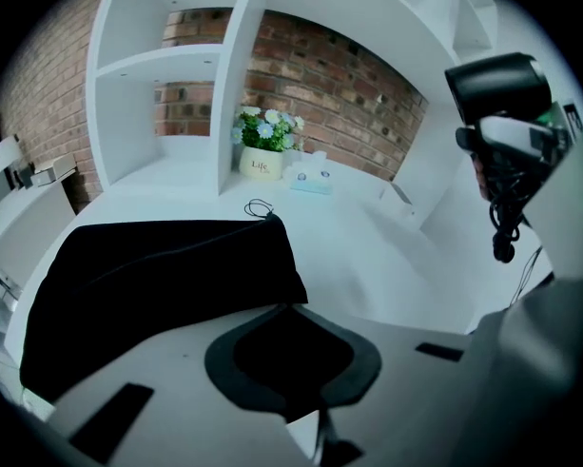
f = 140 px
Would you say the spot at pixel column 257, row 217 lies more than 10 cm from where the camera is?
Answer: yes
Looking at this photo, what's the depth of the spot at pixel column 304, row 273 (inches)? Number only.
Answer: 7.4
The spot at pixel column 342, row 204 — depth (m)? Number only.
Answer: 0.389
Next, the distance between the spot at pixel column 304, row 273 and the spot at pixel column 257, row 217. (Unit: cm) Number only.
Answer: 12.6
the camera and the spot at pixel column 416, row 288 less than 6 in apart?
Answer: no
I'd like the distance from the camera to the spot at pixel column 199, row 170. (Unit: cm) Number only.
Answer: 30.7
